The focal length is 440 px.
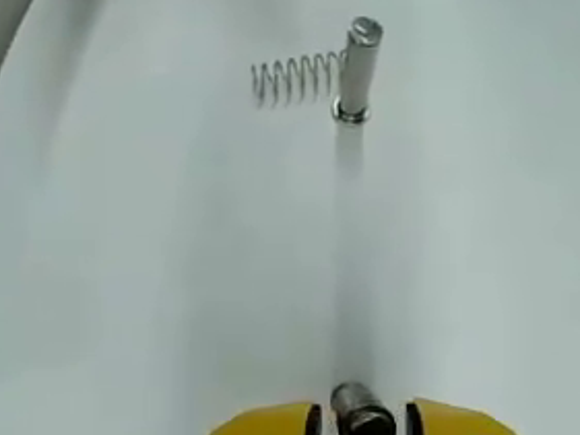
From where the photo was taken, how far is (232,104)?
0.196m

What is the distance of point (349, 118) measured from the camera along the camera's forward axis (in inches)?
7.40

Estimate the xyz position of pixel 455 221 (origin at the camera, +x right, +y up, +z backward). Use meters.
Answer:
(0.069, -0.002, -0.175)

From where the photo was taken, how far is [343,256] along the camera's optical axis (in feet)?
0.570

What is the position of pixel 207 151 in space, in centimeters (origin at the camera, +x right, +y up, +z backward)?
(-3.7, 2.9, -19.0)

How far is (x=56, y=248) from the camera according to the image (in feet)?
0.592

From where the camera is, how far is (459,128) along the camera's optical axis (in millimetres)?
188

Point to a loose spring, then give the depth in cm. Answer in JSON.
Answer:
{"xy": [294, 79], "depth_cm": 19.8}

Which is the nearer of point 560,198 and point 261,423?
point 261,423

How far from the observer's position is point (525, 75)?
0.195m

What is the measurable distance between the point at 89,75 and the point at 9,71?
0.213 ft

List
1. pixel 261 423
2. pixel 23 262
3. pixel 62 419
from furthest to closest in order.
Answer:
1. pixel 23 262
2. pixel 62 419
3. pixel 261 423

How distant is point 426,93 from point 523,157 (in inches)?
2.18

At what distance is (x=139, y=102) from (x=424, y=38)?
0.146 meters

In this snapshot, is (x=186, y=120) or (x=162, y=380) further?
(x=186, y=120)

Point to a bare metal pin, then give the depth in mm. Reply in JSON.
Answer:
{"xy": [356, 69], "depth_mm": 153}

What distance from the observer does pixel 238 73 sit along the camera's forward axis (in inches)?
7.90

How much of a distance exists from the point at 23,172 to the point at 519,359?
0.247m

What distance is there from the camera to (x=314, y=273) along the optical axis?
0.566 feet
